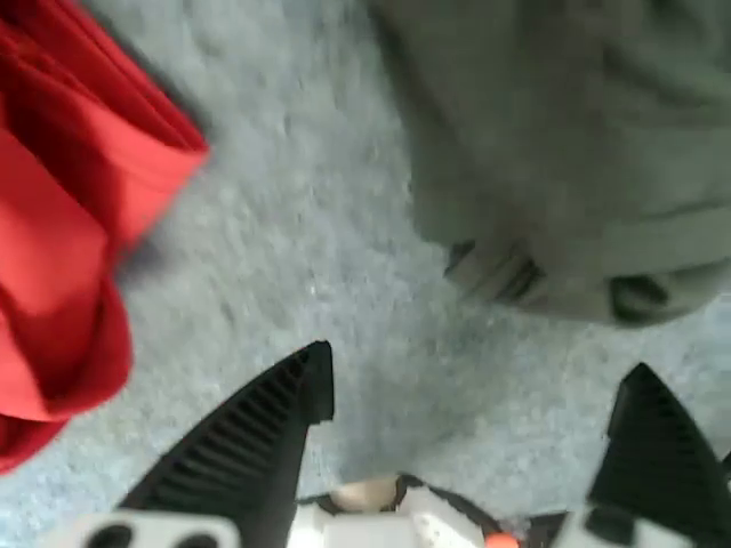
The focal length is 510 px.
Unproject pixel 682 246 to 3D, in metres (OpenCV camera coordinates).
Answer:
(0.094, -0.008, 0.153)

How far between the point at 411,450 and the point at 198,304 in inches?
4.74

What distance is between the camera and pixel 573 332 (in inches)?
8.39

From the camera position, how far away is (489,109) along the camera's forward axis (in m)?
0.157

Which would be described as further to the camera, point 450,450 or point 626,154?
point 450,450

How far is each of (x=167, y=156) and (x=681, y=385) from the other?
22.8cm

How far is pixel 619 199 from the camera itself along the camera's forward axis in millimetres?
155

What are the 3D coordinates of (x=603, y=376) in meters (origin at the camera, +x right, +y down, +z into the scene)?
(0.104, 0.044, 0.225)

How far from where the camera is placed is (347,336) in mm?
211

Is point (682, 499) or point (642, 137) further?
point (642, 137)

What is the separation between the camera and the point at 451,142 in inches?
6.60

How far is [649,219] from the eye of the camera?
0.503ft

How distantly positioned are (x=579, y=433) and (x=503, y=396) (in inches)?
1.80

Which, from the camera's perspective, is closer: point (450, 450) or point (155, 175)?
point (155, 175)

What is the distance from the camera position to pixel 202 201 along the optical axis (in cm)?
18.1

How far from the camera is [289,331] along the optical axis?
209 millimetres

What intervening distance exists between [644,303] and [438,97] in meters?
0.095
